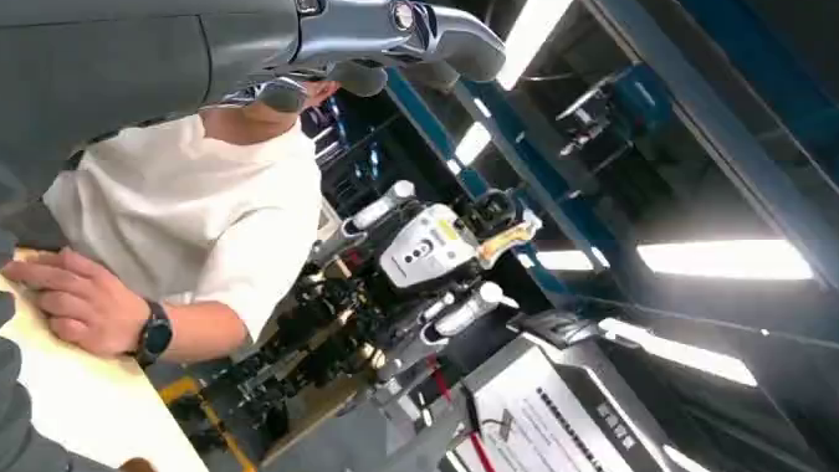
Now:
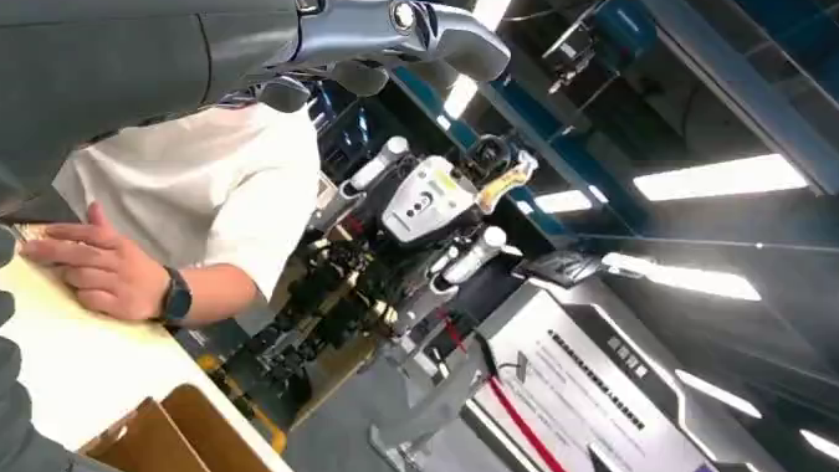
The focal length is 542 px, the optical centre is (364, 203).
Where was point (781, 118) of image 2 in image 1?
[789, 205]
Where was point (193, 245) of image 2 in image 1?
[183, 276]
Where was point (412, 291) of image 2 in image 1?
[401, 337]
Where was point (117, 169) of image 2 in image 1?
[115, 192]
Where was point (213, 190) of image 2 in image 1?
[209, 223]
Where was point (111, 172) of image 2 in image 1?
[109, 193]
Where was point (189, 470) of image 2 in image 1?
out of view
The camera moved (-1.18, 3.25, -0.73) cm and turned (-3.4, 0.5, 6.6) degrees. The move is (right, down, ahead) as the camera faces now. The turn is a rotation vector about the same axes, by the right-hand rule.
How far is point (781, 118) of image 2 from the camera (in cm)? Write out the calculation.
In image 1: (789, 205)
Lens distortion: small
Without the rotation = (789, 205) rotated by (3.4, -0.5, -6.6) degrees = (779, 124)
Shift in y = 124 - 118 = 6 px, too small to triangulate
Depth by eye ≈ 192.1 cm
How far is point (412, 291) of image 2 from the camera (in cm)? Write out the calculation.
In image 1: (401, 337)
Lens distortion: small
Without the rotation = (401, 337) rotated by (3.4, -0.5, -6.6) degrees = (409, 299)
Shift in y = 299 - 291 = 8 px, too small to triangulate
Depth by eye ≈ 205.5 cm
